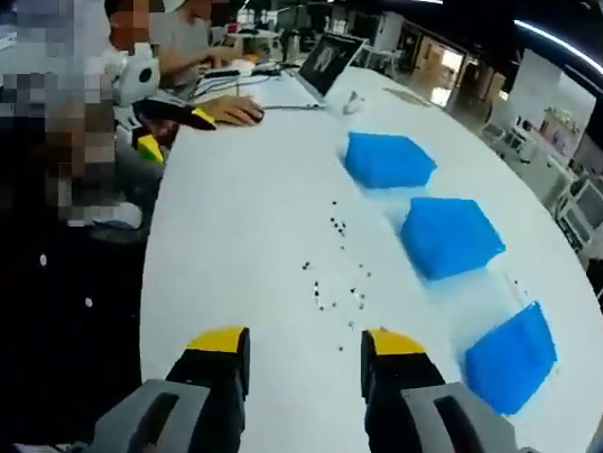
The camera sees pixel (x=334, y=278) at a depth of 28.4 cm.
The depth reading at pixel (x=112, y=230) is 39.7 cm.
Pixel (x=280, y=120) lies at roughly 55.9 cm from the camera.
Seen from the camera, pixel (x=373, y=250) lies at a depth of 32.0 cm.
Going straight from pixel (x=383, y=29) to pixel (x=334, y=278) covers 556.0 cm.
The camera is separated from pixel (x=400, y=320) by 25.4 cm.
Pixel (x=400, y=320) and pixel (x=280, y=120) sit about 51.9 cm from each other.
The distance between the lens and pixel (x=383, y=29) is 349.1 cm.
